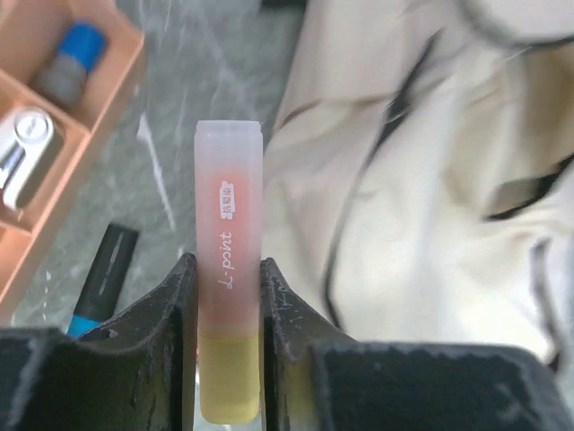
**How far is the surface at column 460, row 226 from where the picture was taken in inches?**
approx. 13.6 inches

**Which is nearer to the camera, would you say: the surface at column 481, row 63 or the surface at column 231, row 86?**
the surface at column 481, row 63

**The surface at column 226, row 162 is how far from the camera in inches?**
approx. 4.8 inches

**depth from camera for the surface at column 159, row 38
Measure in inches.**
approx. 12.6 inches

**how far is it the surface at column 481, row 63 to the surface at column 460, row 226
Measure in inches.**
approx. 5.9 inches

